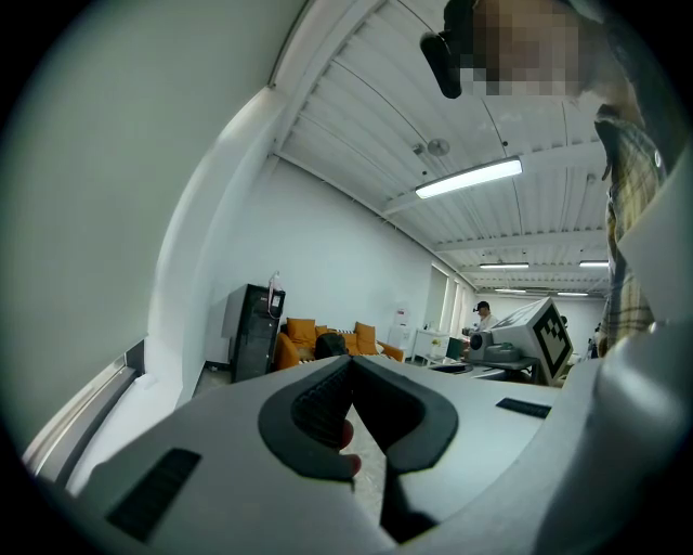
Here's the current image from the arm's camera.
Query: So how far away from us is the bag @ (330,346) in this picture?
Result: 156.9 centimeters.
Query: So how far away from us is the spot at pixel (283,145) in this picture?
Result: 162.4 centimeters.
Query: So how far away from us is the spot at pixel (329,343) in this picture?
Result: 158.7 centimeters.
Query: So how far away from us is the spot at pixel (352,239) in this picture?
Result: 239.2 centimeters.
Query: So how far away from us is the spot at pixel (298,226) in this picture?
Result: 193.3 centimeters.
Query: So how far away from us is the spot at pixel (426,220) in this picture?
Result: 274.8 centimeters.
